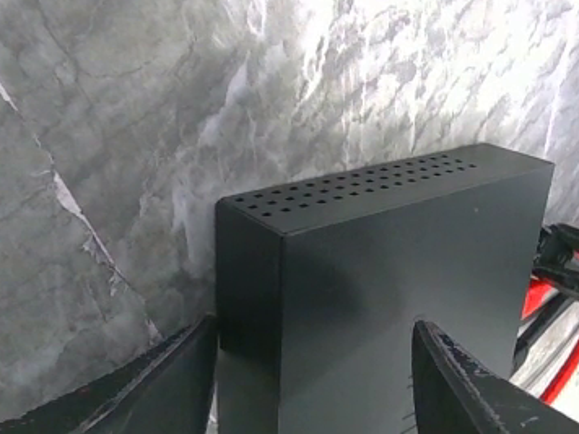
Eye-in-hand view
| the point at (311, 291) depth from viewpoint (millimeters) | 133 |
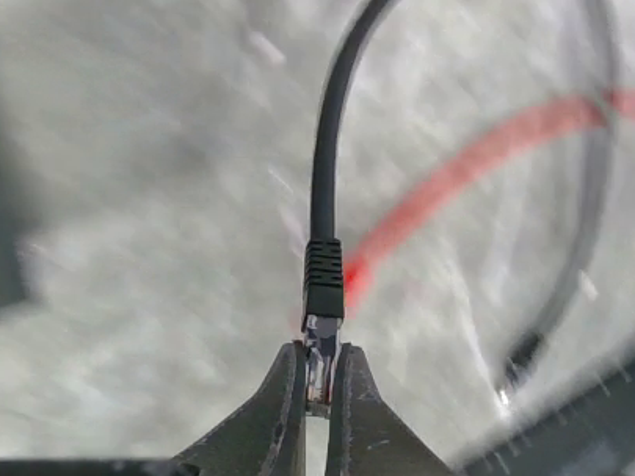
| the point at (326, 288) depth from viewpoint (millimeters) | 145 |
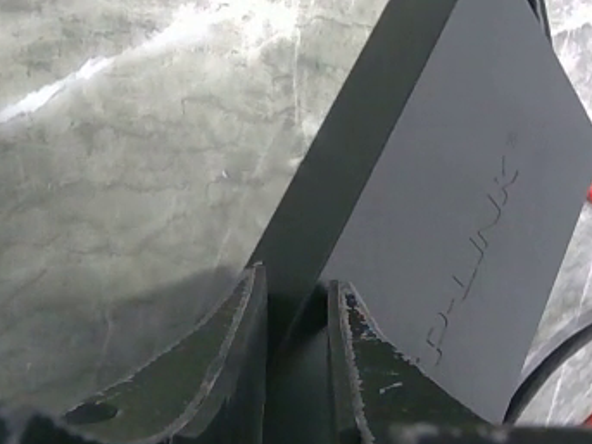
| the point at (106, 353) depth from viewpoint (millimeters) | 145 |
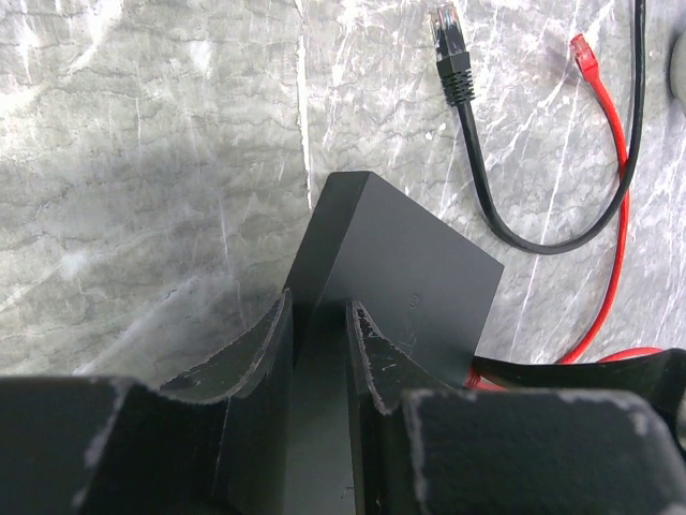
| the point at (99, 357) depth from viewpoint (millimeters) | 128 |
